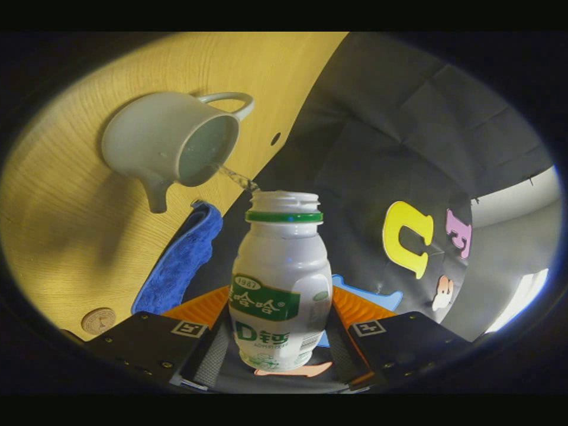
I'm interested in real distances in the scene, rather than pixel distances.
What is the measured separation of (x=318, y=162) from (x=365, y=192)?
22.9cm

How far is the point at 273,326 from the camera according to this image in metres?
0.077

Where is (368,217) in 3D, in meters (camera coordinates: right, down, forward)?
(0.309, 0.012, 0.600)

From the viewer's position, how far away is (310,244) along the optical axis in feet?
0.295

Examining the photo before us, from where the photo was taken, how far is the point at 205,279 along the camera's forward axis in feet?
1.363

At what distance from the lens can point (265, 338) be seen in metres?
0.078

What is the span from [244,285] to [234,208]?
0.456m

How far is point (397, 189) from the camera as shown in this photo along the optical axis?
63.0cm

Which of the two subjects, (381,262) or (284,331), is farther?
(381,262)

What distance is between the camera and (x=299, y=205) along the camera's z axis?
3.57 inches

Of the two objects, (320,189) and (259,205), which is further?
(320,189)

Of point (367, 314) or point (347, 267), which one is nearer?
point (367, 314)

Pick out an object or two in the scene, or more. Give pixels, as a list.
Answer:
- bench [65, 236]
- water bottle [281, 284]
- lidless grey teapot [171, 145]

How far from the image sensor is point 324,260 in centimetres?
9.4

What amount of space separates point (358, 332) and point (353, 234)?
0.557 meters

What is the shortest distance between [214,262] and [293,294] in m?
0.425

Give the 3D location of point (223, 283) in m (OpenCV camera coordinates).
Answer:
(-0.158, 0.211, 0.426)

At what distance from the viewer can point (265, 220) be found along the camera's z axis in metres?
0.086
